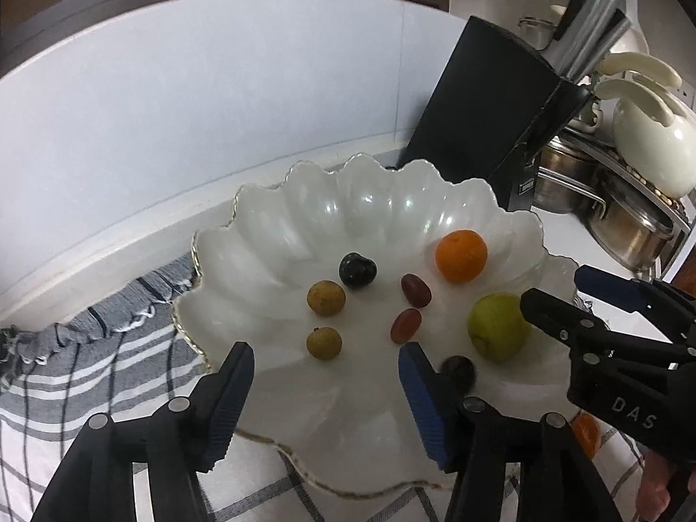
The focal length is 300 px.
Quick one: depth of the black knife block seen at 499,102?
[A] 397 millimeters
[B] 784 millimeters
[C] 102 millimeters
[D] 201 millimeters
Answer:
[D] 201 millimeters
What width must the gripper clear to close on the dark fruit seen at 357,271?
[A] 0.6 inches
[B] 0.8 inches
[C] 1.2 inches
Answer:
[C] 1.2 inches
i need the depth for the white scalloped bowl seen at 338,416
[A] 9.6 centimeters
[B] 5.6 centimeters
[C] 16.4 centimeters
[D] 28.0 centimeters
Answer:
[C] 16.4 centimeters
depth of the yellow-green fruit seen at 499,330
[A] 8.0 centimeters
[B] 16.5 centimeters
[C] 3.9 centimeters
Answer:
[B] 16.5 centimeters
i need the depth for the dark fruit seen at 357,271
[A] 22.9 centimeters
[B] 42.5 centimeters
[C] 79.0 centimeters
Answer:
[A] 22.9 centimeters
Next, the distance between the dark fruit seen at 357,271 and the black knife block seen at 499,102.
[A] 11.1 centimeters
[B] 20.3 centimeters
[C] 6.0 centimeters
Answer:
[B] 20.3 centimeters
